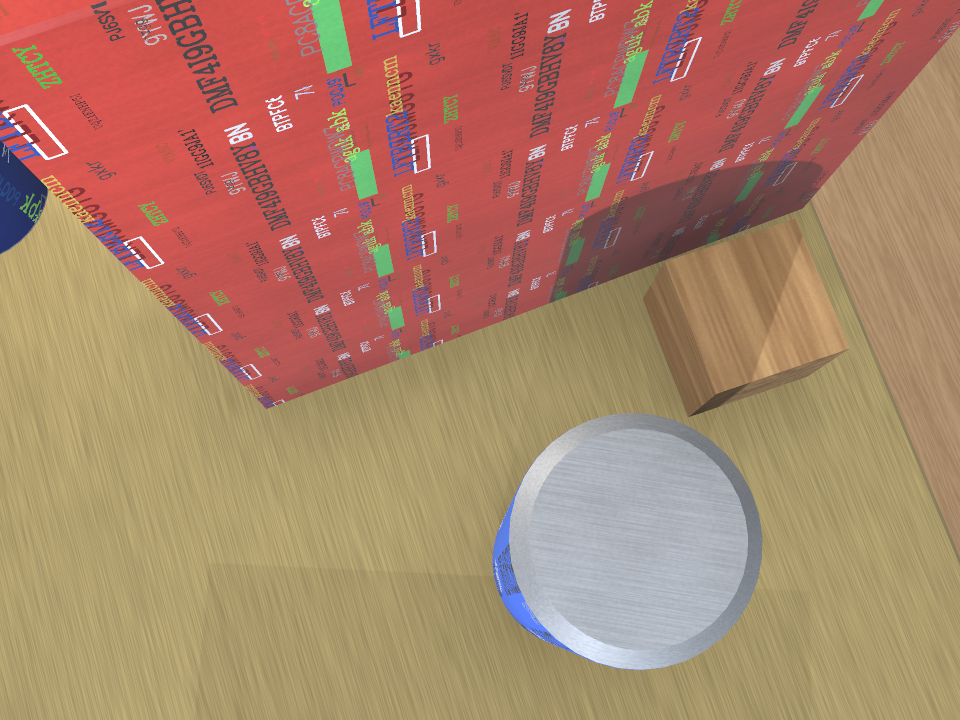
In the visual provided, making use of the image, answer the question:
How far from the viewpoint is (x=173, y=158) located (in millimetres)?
182

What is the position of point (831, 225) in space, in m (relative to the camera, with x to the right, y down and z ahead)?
(0.394, -0.151, 1.275)

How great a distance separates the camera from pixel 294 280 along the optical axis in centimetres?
26.1

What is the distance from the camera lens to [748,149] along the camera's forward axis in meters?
0.298

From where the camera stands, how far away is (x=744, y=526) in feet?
0.768

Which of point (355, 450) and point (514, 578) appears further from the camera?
point (355, 450)

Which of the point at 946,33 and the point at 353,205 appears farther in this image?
the point at 946,33

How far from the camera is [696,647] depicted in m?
0.231

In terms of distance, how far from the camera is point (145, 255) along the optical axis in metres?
0.214

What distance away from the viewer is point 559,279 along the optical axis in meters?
0.355

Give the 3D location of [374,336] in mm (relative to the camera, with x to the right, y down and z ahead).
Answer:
(-31, -7, 336)

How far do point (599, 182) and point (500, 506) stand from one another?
13.0 cm

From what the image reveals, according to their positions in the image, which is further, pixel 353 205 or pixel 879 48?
pixel 879 48

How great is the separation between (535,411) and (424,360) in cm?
4.0

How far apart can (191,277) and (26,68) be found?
0.093 metres

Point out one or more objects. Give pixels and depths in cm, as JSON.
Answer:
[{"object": "can", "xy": [630, 543], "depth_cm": 23.3}]

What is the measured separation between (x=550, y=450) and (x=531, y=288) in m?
0.120

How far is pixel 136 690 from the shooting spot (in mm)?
354
